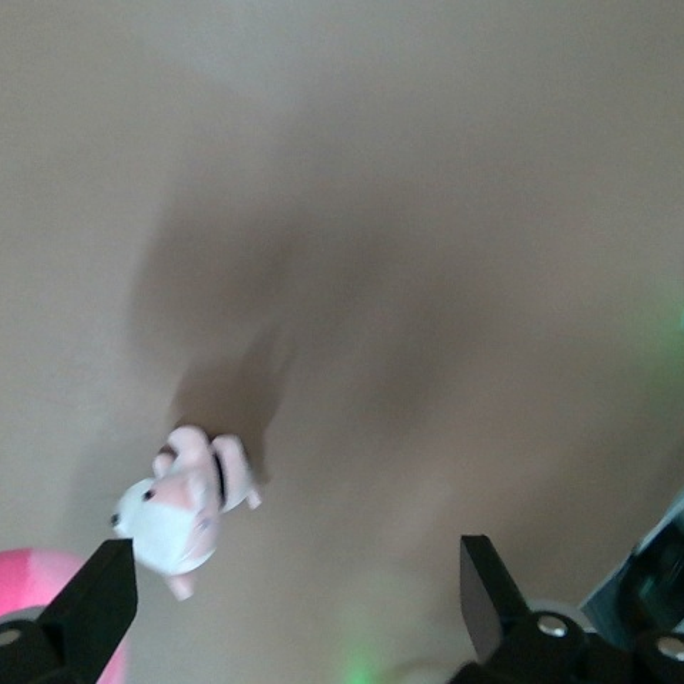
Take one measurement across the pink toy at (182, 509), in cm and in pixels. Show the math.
Physical size ≈ 18.4 cm
Opposite edges: (143, 563), (237, 438)
Size in pixels = √((237 − 143)² + (563 − 438)²) = 156 px
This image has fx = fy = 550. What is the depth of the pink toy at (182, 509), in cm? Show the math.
Distance from the camera = focal length × physical size ÷ size in pixels = 550 × 18.4 ÷ 156 = 64.9 cm
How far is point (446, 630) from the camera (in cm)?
94.5
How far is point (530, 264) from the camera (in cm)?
63.1
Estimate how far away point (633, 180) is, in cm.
59.2
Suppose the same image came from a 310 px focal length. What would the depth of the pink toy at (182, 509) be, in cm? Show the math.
Distance from the camera = focal length × physical size ÷ size in pixels = 310 × 18.4 ÷ 156 = 36.6 cm
